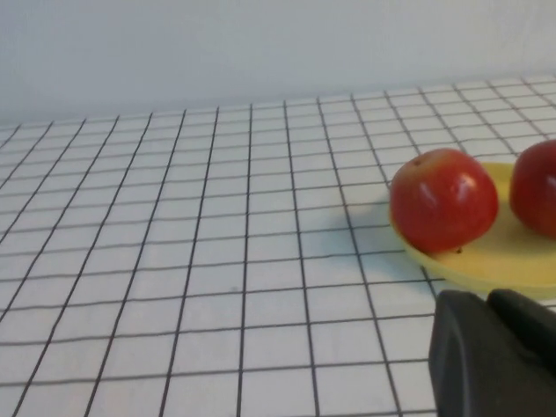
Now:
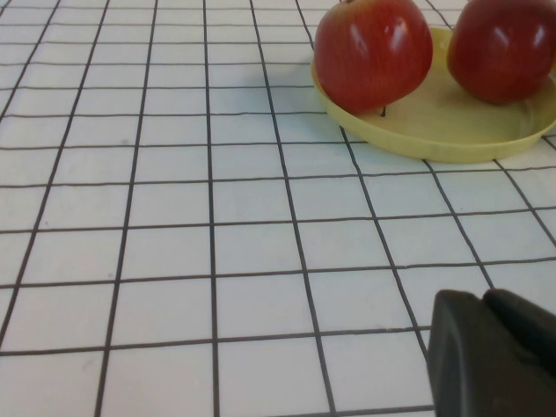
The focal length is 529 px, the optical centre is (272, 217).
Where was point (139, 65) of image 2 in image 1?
[240, 215]
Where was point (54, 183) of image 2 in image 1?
[181, 330]
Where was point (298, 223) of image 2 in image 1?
[390, 364]
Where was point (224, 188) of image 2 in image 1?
[321, 330]
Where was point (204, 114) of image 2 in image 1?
[298, 258]
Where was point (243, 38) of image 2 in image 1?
[325, 182]
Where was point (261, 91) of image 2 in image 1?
[345, 232]
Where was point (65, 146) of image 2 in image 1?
[187, 295]
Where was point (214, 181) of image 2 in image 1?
[311, 324]
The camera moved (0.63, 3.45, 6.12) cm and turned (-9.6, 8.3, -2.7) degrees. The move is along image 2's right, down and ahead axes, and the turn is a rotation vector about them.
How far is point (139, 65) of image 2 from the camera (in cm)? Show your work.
In image 1: (240, 215)
Lens distortion: small
Corrected for the turn = (240, 215) rotated by (9.6, -8.3, 2.7) degrees = (163, 121)
Disparity in y = 121 - 65 = 56 px
Pixels from centre = 121 - 217 = -96 px
Depth = (focal length * move down - pixels from centre * move ahead) / disparity = (529 * 3.45 - (-96) * 6.12) / 56 = (1825.05 - (-587.52)) / 56 = 2412.57 / 56 = 43.1 cm
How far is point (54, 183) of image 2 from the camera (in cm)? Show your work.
In image 1: (181, 330)
Lens distortion: small
Corrected for the turn = (181, 330) rotated by (9.6, -8.3, 2.7) degrees = (99, 236)
Disparity in y = 236 - 183 = 53 px
Pixels from centre = 236 - 217 = 19 px
Depth = (focal length * move down - pixels from centre * move ahead) / disparity = (529 * 3.45 - 19 * 6.12) / 53 = (1825.05 - 116.28) / 53 = 1708.77 / 53 = 32.2 cm
